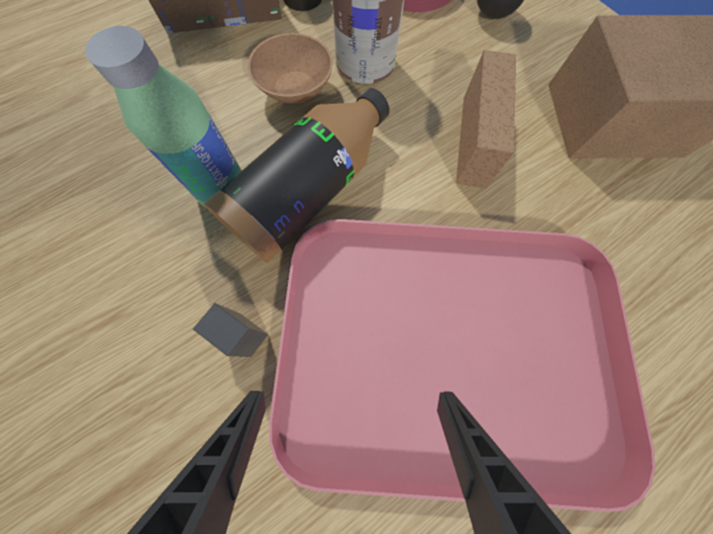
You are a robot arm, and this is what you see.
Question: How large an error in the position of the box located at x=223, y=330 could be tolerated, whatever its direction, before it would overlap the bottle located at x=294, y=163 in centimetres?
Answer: 4 centimeters.

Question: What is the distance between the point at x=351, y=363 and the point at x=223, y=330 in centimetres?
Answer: 10 centimeters.

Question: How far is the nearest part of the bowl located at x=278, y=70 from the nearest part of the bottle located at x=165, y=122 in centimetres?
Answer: 7 centimeters.

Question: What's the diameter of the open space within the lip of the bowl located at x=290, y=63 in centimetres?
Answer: 8 centimeters.

